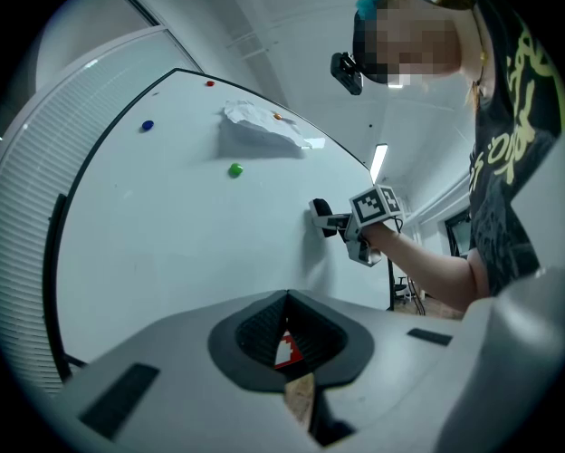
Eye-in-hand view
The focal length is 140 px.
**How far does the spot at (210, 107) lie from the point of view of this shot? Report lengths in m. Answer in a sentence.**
In camera coordinates, the spot at (210, 107) has a depth of 0.268 m.

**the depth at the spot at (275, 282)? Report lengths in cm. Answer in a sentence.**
The range from the camera to the spot at (275, 282) is 25.3 cm.

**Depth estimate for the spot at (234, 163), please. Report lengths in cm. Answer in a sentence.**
In camera coordinates, the spot at (234, 163) has a depth of 26.1 cm.

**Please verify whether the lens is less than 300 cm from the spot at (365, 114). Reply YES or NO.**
YES

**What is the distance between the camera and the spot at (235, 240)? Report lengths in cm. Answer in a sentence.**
The range from the camera to the spot at (235, 240) is 23.4 cm.

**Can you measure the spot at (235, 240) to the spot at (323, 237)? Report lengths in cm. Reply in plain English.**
Straight-line distance, the spot at (235, 240) to the spot at (323, 237): 21.8 cm.

